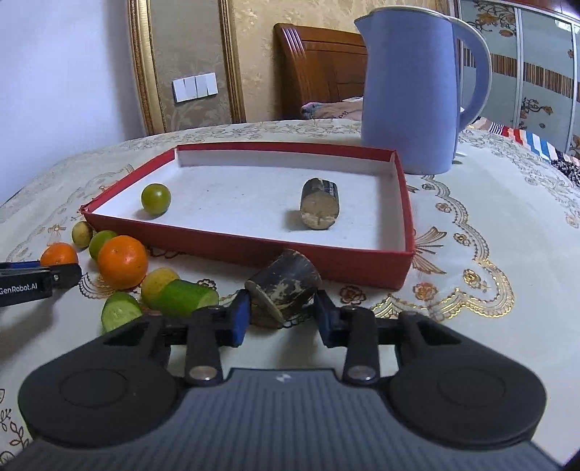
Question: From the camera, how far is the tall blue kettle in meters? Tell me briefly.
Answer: Looks like 0.297 m.

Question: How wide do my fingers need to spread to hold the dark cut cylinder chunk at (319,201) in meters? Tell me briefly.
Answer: Around 0.032 m across.

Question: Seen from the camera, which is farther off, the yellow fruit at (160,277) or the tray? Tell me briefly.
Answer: Probably the tray.

